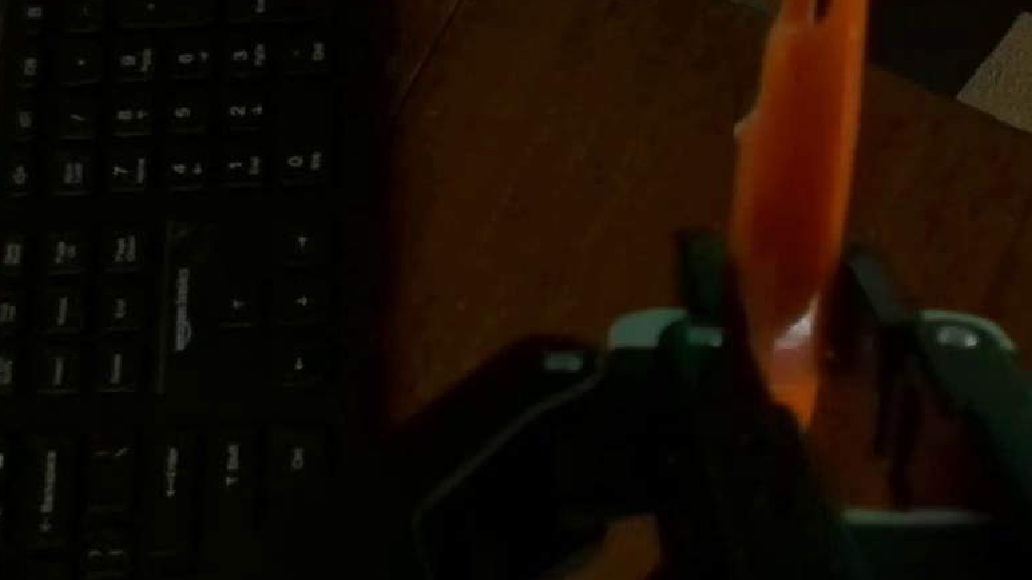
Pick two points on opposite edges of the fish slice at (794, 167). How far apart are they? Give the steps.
Physical size ≈ 1.9 cm
Edge pixels: (735, 160), (853, 175)
Apparent size = √((853 − 735)² + (175 − 160)²) = 119 px
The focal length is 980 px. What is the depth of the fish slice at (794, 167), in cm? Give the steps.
Depth = focal length × physical size ÷ apparent size = 980 × 1.9 ÷ 119 = 15.6 cm
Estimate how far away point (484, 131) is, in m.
0.332
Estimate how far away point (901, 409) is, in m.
0.130
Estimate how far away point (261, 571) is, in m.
0.086
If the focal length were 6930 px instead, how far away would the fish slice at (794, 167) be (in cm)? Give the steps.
Depth = focal length × physical size ÷ apparent size = 6930 × 1.9 ÷ 119 = 110.6 cm
